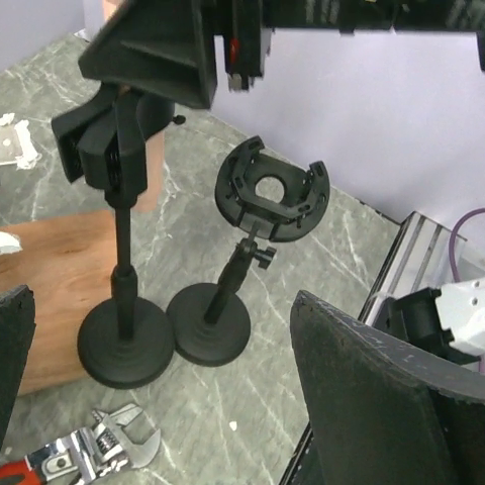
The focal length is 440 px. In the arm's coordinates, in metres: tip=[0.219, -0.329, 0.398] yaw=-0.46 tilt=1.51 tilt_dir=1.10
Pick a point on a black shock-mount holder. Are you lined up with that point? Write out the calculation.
Black shock-mount holder: pixel (208, 315)
Spot straight below the gripper: (113, 467)
Offset right in the image ~ 0.098 m
Offset up in the image ~ 0.168 m
Image right, in the arm's axes = (cos(yaw), sin(yaw)) = (cos(-0.46), sin(-0.46)) = (0.896, -0.444)
Image up, in the arm's axes = (-sin(yaw), cos(yaw)) = (0.444, 0.896)
Move = offset right * image right + offset up * image up = 0.098 * (0.896, -0.444) + 0.168 * (0.444, 0.896) = (0.162, 0.107) m
New position = tip + move = (0.219, -0.329) + (0.162, 0.107) = (0.381, -0.222) m
Length of the move = sqrt(0.162**2 + 0.107**2) = 0.194 m
Lined up (within 0.02 m)? 0.194 >= 0.02, so no
